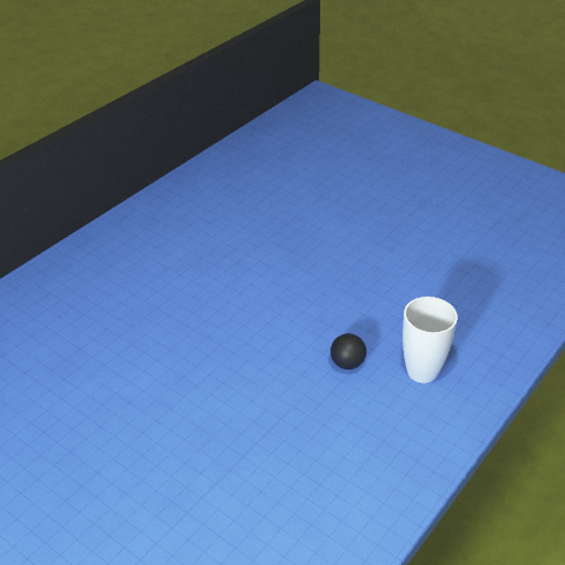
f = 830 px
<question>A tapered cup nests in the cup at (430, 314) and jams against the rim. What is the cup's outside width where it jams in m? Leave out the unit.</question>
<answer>0.067</answer>
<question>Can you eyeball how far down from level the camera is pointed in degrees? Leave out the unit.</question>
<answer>42</answer>
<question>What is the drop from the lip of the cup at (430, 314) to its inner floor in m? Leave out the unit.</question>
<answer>0.112</answer>
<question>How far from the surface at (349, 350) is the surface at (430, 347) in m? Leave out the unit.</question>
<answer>0.120</answer>
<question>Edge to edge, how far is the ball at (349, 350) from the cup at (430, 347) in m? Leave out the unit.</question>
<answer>0.054</answer>
